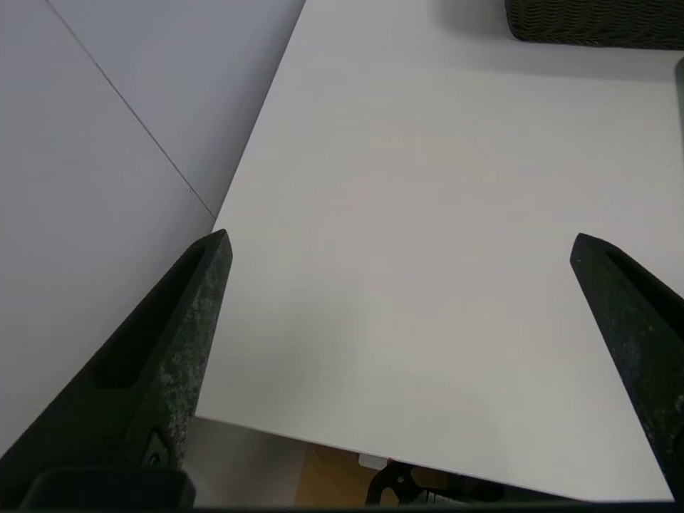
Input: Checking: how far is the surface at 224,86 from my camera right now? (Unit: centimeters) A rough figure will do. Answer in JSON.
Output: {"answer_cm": 48}
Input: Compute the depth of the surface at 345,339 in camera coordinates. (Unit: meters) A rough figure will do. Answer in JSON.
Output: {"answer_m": 0.37}
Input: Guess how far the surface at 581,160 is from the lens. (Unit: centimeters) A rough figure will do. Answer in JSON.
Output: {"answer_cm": 41}
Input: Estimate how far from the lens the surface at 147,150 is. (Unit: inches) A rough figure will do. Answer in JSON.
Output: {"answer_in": 15}
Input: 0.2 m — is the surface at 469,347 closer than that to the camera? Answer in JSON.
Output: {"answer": false}
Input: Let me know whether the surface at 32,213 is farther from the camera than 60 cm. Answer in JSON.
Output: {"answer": false}
